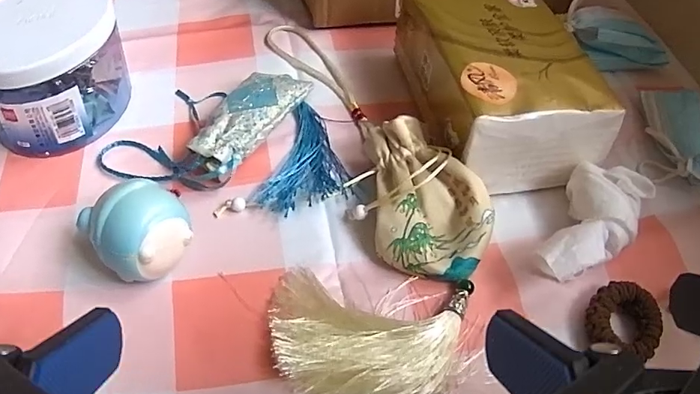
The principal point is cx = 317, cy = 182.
### Provide the 3D position vector of the cream tassel in the camera's frame, axes x right, y down, z forward, in centimetres.
2.5, 7.5, 23.7

### If the camera's axes are x right, y down, z forward, what are the coordinates of the cream pouch relative to the camera, in centimetres?
5.9, 1.8, 27.5

### quick one: x, y, z of the white-lidded jar from the camera in centimetres? axes x right, y down, z forward.
-14.3, -6.2, 28.0

